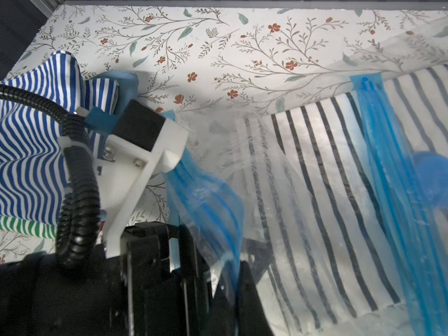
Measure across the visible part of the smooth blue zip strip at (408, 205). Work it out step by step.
True span ≈ 3.7 cm
Endpoints: (382, 213), (424, 201)
Span in the image = √((424 - 382)² + (213 - 201)²) = 44 px
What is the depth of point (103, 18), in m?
0.39
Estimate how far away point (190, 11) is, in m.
0.35
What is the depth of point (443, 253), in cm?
15.3
